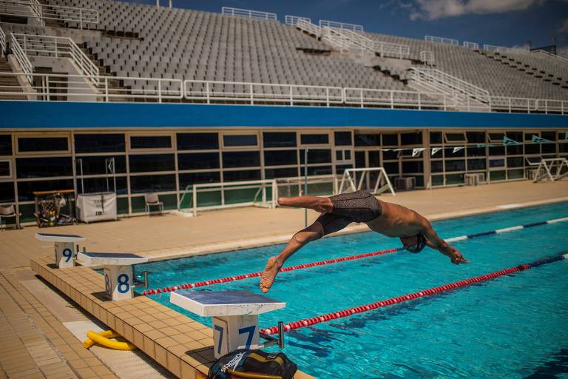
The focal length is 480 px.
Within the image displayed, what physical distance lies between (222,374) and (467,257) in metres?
6.59

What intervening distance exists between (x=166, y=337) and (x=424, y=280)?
4.47 metres

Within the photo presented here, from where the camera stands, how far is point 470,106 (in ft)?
69.2

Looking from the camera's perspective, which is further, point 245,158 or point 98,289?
point 245,158

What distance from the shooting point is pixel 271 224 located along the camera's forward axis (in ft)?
37.7

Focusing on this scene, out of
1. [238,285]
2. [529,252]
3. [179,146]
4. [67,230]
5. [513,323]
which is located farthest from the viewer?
[179,146]

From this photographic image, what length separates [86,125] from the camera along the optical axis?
1222 cm

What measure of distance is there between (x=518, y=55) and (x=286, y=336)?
3670 cm

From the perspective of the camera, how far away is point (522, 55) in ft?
119

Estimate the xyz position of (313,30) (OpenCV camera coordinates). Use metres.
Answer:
(1.64, -8.71, 26.20)

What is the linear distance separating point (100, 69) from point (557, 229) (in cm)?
1395

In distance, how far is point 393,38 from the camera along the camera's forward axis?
30984mm

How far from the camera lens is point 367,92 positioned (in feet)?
63.9

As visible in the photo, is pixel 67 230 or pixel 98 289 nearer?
pixel 98 289

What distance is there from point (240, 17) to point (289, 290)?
21.5 meters

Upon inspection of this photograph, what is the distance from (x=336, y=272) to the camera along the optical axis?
783cm

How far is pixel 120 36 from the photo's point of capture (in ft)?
62.5

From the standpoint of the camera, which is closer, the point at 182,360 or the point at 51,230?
the point at 182,360

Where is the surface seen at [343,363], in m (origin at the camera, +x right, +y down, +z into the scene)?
(0.56, 1.63, 4.46)

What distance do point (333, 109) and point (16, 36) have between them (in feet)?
36.7

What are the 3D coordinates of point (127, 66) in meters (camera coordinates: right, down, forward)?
(-5.16, -4.04, 15.75)

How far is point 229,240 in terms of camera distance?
9.46 meters

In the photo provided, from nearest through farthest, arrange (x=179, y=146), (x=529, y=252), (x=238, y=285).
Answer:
(x=238, y=285) < (x=529, y=252) < (x=179, y=146)
